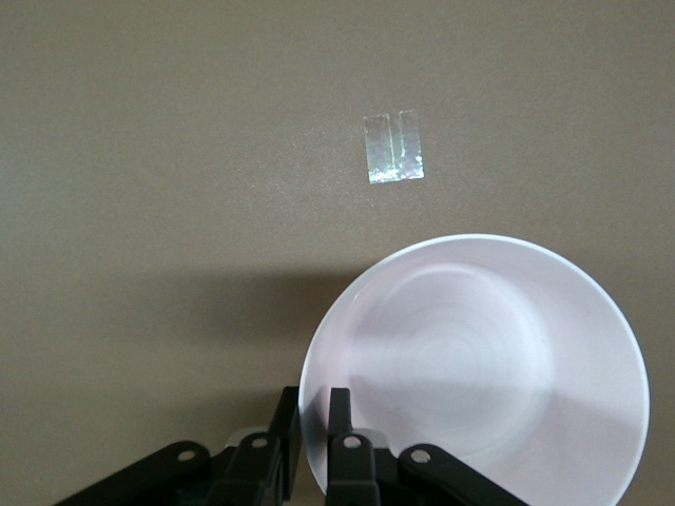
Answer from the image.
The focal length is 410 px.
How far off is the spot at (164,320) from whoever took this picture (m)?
0.186
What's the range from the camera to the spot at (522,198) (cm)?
17.7
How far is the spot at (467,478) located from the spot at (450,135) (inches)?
5.2
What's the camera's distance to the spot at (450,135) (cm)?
17.6
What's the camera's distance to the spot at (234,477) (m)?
0.096
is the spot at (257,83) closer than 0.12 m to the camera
no
